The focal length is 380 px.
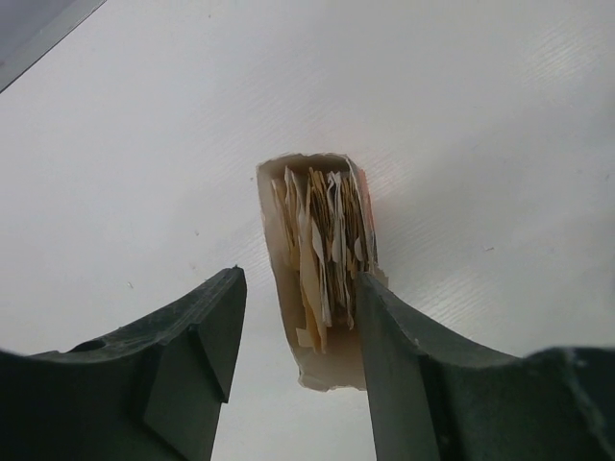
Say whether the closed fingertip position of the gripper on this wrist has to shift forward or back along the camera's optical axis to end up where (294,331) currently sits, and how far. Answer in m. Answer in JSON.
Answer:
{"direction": "forward", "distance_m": 0.069}

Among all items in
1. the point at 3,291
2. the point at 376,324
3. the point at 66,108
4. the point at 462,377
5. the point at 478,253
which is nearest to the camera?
the point at 462,377

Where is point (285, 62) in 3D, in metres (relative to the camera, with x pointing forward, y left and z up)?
(0.339, 0.023, 0.155)

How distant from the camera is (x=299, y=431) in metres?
0.362

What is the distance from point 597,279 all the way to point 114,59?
48.3 cm

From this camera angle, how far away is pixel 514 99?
310 millimetres

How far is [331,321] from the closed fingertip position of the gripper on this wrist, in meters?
0.078

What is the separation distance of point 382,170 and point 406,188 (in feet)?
0.087

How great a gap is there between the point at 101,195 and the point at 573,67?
443 mm

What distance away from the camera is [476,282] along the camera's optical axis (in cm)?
32.6

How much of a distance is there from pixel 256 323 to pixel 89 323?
0.182 meters

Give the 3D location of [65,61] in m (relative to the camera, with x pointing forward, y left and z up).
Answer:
(0.374, 0.248, 0.174)

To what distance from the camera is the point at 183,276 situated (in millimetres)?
370

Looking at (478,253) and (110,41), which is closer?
(478,253)

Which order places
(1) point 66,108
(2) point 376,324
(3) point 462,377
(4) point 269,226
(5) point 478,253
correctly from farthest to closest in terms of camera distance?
(1) point 66,108 > (5) point 478,253 > (4) point 269,226 > (2) point 376,324 > (3) point 462,377

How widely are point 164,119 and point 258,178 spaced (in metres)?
0.199

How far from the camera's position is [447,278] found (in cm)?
32.9

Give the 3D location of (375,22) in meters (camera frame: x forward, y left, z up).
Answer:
(0.324, -0.055, 0.184)

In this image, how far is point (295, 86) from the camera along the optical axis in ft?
1.112

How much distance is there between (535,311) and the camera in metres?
0.319

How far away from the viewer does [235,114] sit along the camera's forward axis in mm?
350

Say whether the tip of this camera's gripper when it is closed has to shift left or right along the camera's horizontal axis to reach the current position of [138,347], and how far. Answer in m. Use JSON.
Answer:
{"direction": "left", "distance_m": 0.028}

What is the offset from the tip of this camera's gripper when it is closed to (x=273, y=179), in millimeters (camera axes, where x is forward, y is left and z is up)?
(70, 18, 48)

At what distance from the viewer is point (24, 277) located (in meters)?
0.400

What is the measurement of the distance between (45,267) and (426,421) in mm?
450

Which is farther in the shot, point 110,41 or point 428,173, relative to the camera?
point 110,41

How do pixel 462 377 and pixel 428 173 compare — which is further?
pixel 428 173
